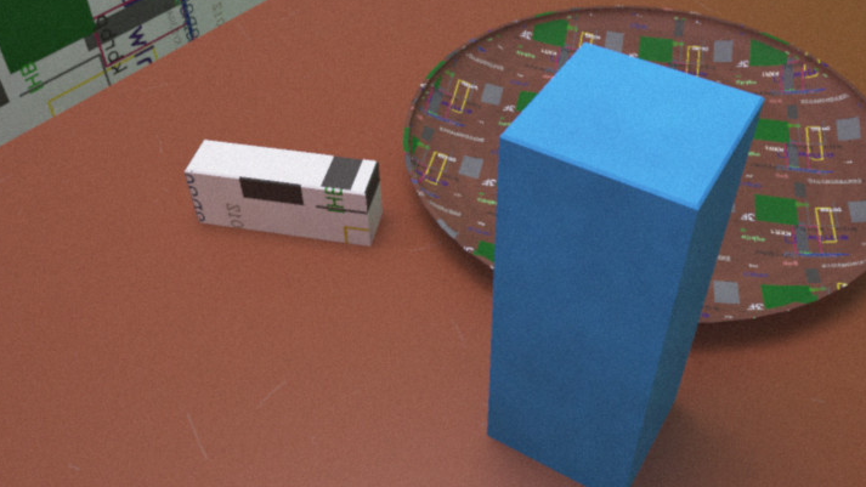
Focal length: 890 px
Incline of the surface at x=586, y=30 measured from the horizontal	20°
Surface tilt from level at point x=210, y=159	0°
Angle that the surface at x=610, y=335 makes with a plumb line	0°
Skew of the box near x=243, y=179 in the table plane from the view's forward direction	77°
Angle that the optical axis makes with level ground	46°
